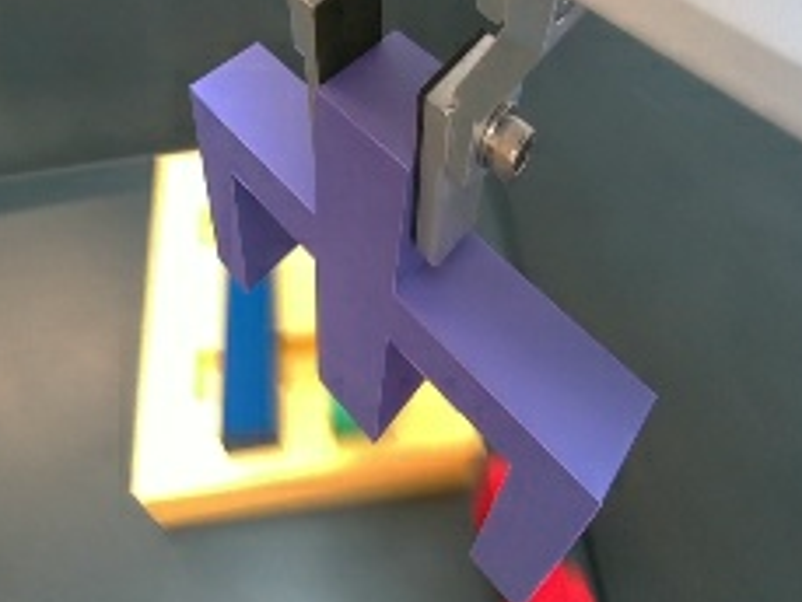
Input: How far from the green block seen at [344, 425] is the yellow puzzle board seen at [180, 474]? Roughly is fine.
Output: 113 millimetres
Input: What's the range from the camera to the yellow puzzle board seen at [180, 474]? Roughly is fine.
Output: 362 millimetres
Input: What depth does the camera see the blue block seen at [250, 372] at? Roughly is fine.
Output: 361 millimetres
